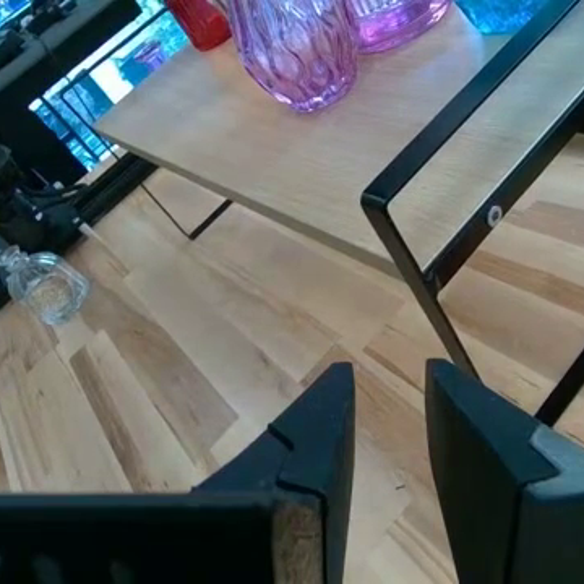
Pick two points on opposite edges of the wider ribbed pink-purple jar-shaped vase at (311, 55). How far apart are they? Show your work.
Physical span ≈ 5.7 cm
Opposite edges: (240, 55), (356, 55)
Span in pixels = 356 - 240 = 116 px
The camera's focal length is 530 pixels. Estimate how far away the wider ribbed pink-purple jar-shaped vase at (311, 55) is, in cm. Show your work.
Distance from the camera = focal length · physical span / span in pixels = 530 · 5.7 / 116 = 26.0 cm
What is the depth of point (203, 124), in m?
0.338
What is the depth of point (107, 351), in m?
0.493
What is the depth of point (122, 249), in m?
0.613
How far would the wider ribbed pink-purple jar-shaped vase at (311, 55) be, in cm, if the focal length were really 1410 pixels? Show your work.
Distance from the camera = focal length · physical span / span in pixels = 1410 · 5.7 / 116 = 69.3 cm
